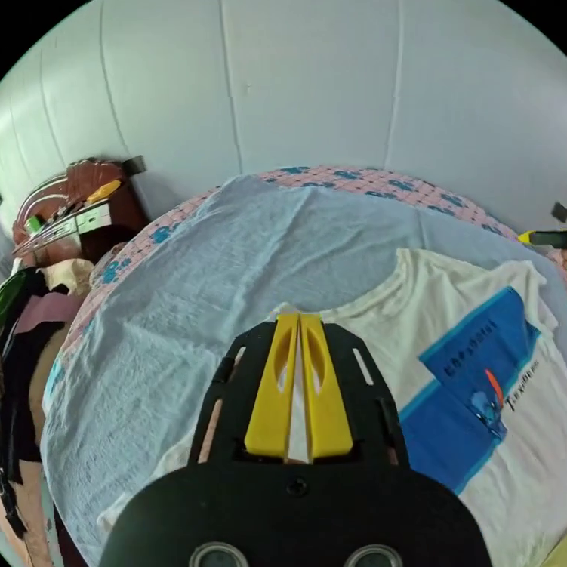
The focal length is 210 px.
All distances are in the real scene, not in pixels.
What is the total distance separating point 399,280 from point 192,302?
386mm

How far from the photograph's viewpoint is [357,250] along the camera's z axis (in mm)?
428

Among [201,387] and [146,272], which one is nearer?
[201,387]

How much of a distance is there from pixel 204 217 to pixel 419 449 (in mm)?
654

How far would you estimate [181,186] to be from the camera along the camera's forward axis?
38.46 inches

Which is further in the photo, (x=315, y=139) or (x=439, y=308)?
(x=315, y=139)

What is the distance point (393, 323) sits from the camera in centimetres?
30.0

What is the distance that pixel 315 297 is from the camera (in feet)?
1.161

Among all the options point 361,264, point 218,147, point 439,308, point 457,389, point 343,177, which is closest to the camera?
point 457,389

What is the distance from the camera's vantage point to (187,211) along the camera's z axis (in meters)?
0.648

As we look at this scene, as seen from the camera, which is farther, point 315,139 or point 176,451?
point 315,139

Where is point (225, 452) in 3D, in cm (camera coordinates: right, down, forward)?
(-1.9, 5.0, 5.0)

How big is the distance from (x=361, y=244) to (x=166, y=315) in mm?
412

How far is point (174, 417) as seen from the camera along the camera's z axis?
23.4 centimetres

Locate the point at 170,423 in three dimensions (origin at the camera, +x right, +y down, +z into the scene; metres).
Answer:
(-0.162, 0.184, 0.228)

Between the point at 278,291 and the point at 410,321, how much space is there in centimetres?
22.4

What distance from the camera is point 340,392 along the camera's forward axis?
0.070 metres

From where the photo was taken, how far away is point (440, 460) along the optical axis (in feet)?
0.505

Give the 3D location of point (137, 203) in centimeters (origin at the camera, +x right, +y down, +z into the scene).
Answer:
(-80.9, -47.3, 100.6)

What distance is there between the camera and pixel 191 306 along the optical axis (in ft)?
1.195

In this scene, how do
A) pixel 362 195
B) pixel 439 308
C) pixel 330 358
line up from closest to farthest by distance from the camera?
pixel 330 358 < pixel 439 308 < pixel 362 195

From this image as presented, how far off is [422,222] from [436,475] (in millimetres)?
568

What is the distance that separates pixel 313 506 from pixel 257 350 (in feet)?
0.214
